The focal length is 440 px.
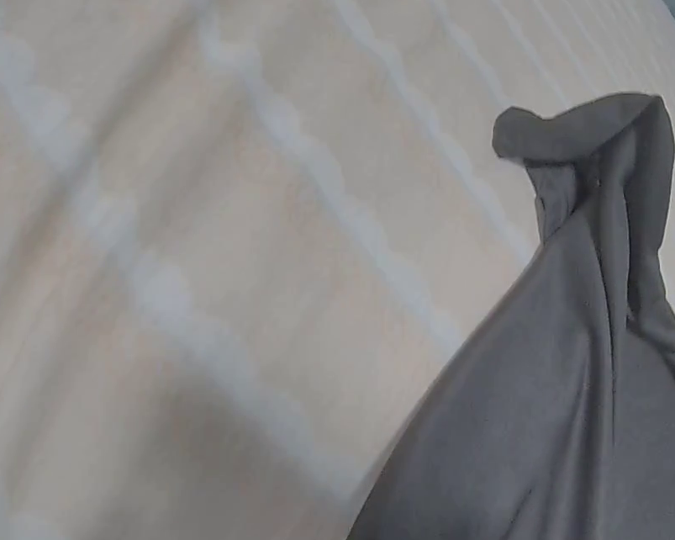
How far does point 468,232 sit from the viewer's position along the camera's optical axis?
19.6cm

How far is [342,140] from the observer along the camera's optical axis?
0.588 feet

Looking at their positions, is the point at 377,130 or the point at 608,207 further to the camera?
the point at 608,207

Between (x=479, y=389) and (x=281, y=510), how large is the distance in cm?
9.2

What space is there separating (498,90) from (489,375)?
0.578 feet

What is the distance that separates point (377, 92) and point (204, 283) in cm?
11.7

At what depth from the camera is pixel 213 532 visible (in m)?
0.11

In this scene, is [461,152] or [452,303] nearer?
[452,303]

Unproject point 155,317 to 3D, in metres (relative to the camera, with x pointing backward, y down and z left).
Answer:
(-0.129, 0.012, 0.054)

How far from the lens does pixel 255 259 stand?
148mm

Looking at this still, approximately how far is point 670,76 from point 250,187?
0.71m

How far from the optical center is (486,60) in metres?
0.25

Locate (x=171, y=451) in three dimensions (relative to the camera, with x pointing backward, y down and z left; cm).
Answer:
(-11.8, 4.9, 5.0)

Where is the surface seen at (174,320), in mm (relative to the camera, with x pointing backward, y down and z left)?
(-131, 14, 49)

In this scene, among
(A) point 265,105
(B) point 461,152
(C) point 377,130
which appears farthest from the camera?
(B) point 461,152

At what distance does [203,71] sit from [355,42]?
0.08 metres

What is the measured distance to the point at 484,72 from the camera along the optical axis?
0.813 ft

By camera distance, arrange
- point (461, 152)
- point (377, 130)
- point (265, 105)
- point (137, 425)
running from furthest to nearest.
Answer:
1. point (461, 152)
2. point (377, 130)
3. point (265, 105)
4. point (137, 425)

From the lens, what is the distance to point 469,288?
185 millimetres

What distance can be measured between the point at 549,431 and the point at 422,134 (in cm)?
15.3

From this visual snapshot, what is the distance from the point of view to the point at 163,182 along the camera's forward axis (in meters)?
0.14

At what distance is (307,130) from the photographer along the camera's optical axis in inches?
6.82

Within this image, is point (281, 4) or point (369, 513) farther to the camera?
point (281, 4)
